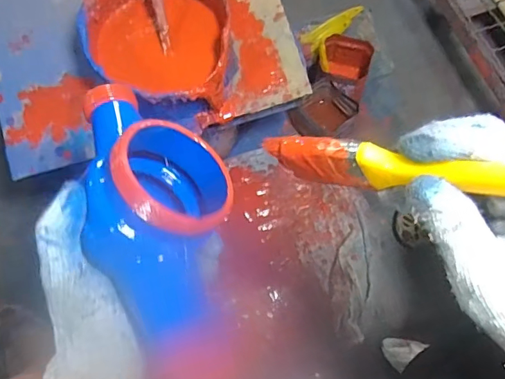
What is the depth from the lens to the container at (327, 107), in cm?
80.9
